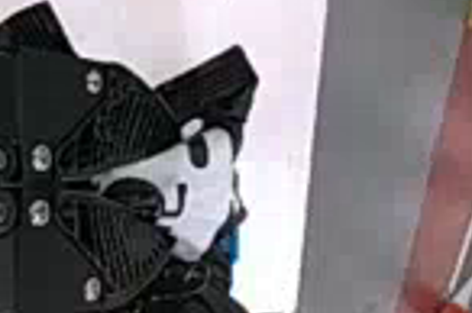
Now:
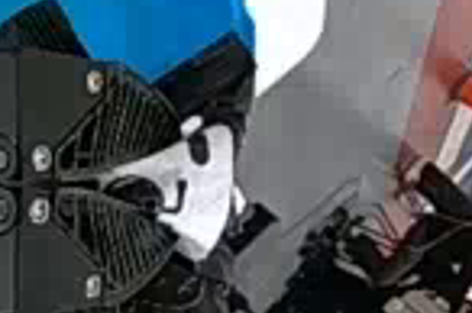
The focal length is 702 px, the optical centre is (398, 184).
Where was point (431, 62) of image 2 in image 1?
[407, 297]
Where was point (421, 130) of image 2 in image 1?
out of view
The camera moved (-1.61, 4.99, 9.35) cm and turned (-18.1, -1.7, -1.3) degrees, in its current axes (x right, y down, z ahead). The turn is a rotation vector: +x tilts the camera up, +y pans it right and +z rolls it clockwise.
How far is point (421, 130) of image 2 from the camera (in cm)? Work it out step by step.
Match in image 1: out of view, so can't triangulate
Depth ≈ 538.7 cm
